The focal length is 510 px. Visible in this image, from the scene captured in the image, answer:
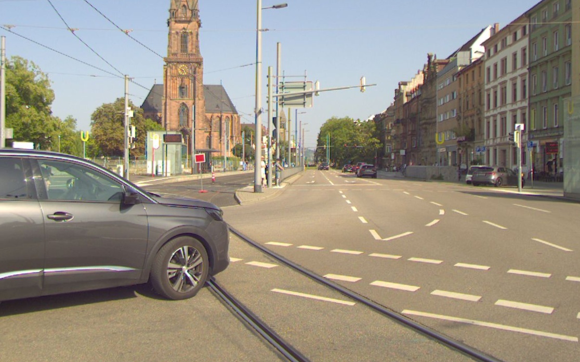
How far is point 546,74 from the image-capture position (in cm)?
5275

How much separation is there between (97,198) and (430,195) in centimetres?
1441

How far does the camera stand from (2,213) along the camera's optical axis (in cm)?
433

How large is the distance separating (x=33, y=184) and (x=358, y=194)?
562 inches

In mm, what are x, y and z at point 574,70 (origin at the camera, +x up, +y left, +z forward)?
(9174, -23963, 47392)

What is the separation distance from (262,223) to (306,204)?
13.7 feet

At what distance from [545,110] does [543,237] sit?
4908cm

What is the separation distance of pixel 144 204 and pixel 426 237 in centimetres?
531

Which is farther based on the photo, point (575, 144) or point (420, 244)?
point (575, 144)

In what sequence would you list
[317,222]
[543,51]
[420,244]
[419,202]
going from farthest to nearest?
[543,51]
[419,202]
[317,222]
[420,244]

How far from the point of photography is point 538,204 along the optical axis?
1540 centimetres

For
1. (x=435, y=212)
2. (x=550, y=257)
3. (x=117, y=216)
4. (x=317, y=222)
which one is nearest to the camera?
(x=117, y=216)

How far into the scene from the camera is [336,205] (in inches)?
561

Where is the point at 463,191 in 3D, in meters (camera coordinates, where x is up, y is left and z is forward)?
(-0.34, -6.26, 19.92)

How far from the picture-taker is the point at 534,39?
55382 millimetres

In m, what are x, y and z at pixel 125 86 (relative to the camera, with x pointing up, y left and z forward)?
(6.34, 11.52, 34.43)

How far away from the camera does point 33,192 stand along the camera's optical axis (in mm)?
4502

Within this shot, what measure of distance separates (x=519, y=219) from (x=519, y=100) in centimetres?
5298

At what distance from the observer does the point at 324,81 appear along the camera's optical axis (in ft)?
101

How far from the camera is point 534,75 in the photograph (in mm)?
55671

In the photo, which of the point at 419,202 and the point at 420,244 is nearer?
the point at 420,244

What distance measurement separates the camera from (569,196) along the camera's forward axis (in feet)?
63.0

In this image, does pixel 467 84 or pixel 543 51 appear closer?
pixel 543 51
